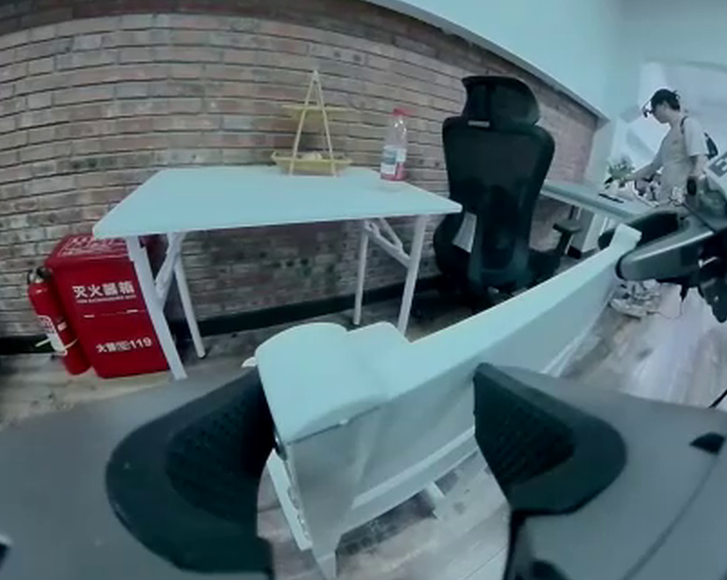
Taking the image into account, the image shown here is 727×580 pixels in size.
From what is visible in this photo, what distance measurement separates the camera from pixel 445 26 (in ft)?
2.60

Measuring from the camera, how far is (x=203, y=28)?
56.4 cm

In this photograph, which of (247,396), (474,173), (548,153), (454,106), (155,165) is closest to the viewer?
(247,396)

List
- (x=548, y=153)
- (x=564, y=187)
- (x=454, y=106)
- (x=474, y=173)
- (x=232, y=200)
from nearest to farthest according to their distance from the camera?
1. (x=232, y=200)
2. (x=548, y=153)
3. (x=474, y=173)
4. (x=454, y=106)
5. (x=564, y=187)

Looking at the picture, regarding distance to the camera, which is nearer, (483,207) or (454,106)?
(483,207)

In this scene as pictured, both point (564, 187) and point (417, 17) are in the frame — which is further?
point (564, 187)

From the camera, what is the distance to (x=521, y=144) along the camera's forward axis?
2.367 feet

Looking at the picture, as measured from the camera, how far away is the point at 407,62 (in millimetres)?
900

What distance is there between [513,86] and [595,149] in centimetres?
217.8

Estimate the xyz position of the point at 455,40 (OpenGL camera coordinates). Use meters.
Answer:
(0.438, 1.151, -0.915)

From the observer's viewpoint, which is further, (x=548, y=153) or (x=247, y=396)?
(x=548, y=153)

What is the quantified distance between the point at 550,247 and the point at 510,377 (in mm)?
2865

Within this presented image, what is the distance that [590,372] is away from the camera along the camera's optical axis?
1.15 m

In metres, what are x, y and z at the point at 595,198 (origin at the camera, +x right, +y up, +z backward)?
(1.432, 0.501, -1.308)

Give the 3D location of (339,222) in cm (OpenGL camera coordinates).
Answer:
(-10.6, 29.8, -118.6)

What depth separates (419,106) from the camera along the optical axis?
1.04m

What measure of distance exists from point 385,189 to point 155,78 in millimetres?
842

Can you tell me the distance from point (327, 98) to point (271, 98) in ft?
0.71

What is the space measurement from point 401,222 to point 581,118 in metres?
1.94

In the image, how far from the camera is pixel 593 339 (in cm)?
135.3

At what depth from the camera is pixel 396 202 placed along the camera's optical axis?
62.4 centimetres

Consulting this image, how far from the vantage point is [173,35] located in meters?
0.54

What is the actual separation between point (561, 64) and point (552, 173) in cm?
84.9
